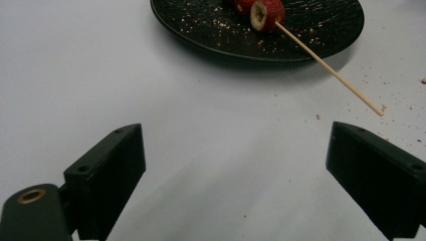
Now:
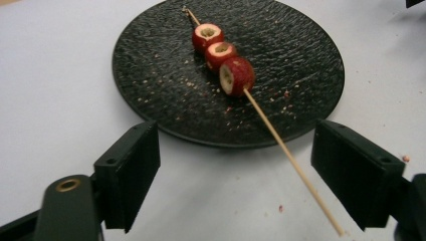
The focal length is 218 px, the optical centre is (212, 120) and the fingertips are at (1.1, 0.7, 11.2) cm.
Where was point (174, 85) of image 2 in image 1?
[208, 25]
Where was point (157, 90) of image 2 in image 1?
[194, 27]
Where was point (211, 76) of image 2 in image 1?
[241, 20]
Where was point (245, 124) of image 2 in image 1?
[279, 50]
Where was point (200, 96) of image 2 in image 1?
[233, 34]
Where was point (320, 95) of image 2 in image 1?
[343, 29]
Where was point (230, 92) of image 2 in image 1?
[262, 28]
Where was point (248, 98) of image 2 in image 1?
[279, 29]
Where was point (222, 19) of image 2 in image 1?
out of view
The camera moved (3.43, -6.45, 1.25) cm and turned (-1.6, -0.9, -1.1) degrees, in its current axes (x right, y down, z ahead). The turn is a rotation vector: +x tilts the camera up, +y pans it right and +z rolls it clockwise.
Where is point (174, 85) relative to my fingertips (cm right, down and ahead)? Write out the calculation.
In image 1: (208, 25)
Lens distortion: small
Corrected for the turn = (208, 25) rotated by (1.6, 0.9, 1.1) degrees = (213, 18)
Disparity in y = 18 - 85 = -67 px
Pixels from centre = 18 - 120 = -102 px
Depth = (focal length * move down - pixels from centre * move ahead) / disparity = (218 * (-6.45) - (-102) * 1.25) / (-67) = (-1406.1 - (-127.5)) / (-67) = -1278.6 / (-67) = 19.1 cm
Right of the camera = (x - centre x) * depth / focal length = (174 - 212) * 19.1 / 218 = -3.3 cm
Down from the camera = (y - centre y) * depth / focal length = (85 - 120) * 19.1 / 218 = -3.1 cm
Offset = (right, down, depth) - fingertips = (-3.3, -3.1, 19.1) - (1.1, 0.7, 11.2) = (-4.4, -3.8, 7.9) cm
Is that point where the fingertips would close? no
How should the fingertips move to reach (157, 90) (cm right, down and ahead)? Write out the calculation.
In image 1: (194, 27)
Lens distortion: small
Corrected for the turn = (194, 27) rotated by (1.6, 0.9, 1.1) degrees = (199, 20)
Disparity in y = 20 - 90 = -70 px
Pixels from centre = 20 - 120 = -100 px
Depth = (focal length * move down - pixels from centre * move ahead) / disparity = (218 * (-6.45) - (-100) * 1.25) / (-70) = (-1406.1 - (-125)) / (-70) = -1281.1 / (-70) = 18.3 cm
Right of the camera = (x - centre x) * depth / focal length = (157 - 212) * 18.3 / 218 = -4.6 cm
Down from the camera = (y - centre y) * depth / focal length = (90 - 120) * 18.3 / 218 = -2.5 cm
Offset = (right, down, depth) - fingertips = (-4.6, -2.5, 18.3) - (1.1, 0.7, 11.2) = (-5.7, -3.2, 7.1) cm
Is that point where the fingertips would close? no
